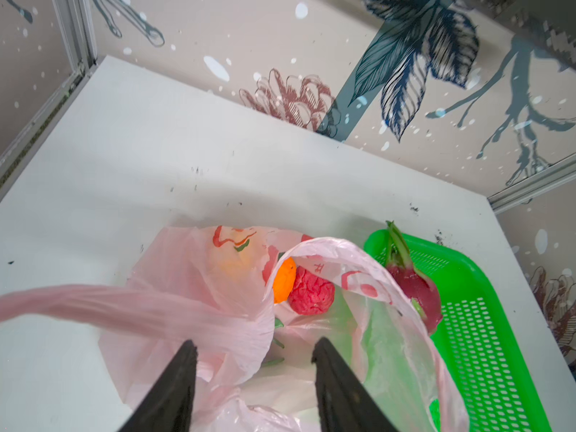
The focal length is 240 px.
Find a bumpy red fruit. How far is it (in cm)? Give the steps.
Location: (310, 298)
Edge pixels: (293, 288), (333, 300)
Size in pixels = sqrt((333 - 293)^2 + (300 - 288)^2) = 42 px
Physical size: about 6.1 cm
Distance from the camera = focal length * physical size / size in pixels = 240 * 6.1 / 42 = 34.9 cm
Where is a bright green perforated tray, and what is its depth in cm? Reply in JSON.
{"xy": [474, 338], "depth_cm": 41.8}
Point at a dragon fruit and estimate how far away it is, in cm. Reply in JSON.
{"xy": [418, 287], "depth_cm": 37.3}
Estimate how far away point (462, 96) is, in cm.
55.3
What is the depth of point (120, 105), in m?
0.464
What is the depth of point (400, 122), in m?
0.616
